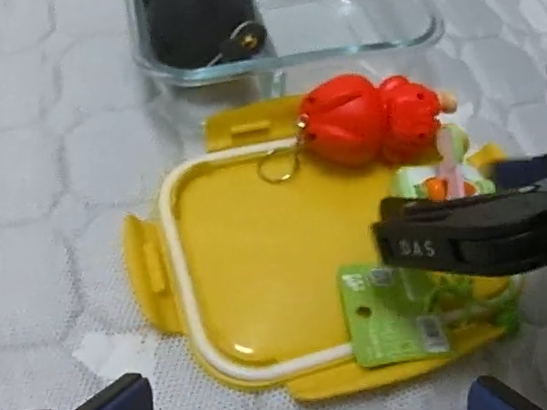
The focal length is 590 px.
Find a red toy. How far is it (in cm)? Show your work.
Pixel: (356, 121)
Edges: (301, 119), (439, 123)
Size in the image = √((439 − 301)² + (123 − 119)²) = 138 px
Actual size ≈ 7.6 cm
Depth = focal length × actual size / size in the image = 590 × 7.6 / 138 = 32.5 cm
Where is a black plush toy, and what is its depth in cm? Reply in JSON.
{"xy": [199, 11], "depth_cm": 32.4}
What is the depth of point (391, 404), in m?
0.27
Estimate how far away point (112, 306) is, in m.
0.28
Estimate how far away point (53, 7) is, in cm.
38.9
